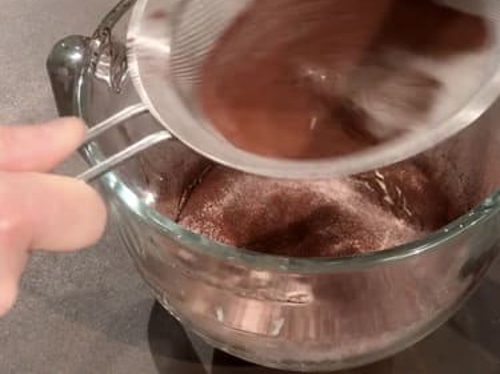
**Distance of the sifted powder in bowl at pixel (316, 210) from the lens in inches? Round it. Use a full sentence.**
The camera depth at the sifted powder in bowl at pixel (316, 210) is 26 inches.

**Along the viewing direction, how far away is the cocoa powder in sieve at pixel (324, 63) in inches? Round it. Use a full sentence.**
The camera sees the cocoa powder in sieve at pixel (324, 63) at a depth of 24 inches.

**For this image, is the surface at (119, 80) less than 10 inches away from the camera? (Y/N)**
N

